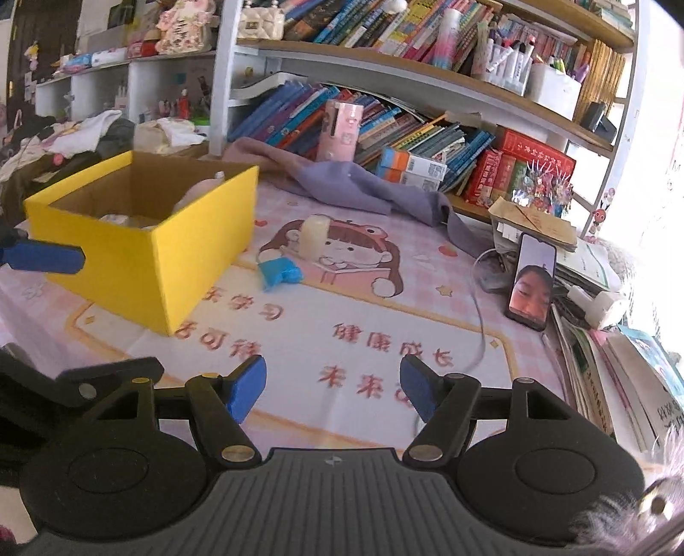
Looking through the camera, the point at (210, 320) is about 31.8 cm away.
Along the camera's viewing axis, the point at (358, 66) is 62.0 cm out.
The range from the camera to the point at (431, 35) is 52.1 cm.
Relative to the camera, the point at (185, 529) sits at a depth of 3.5 cm.
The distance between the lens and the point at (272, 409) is 25.1 cm.
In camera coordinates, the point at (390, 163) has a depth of 65.1 cm.
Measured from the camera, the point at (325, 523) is 4.0 cm away.
